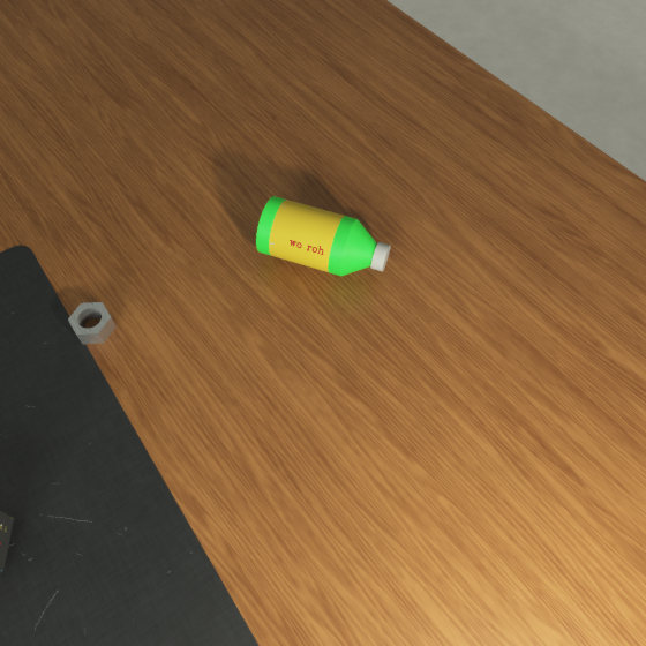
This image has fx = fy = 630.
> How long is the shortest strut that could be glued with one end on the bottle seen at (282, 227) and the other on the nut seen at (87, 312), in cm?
17 cm
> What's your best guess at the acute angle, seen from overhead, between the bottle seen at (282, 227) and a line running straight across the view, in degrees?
19 degrees
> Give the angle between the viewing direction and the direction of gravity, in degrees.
31 degrees
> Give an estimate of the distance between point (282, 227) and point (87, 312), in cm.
22 cm
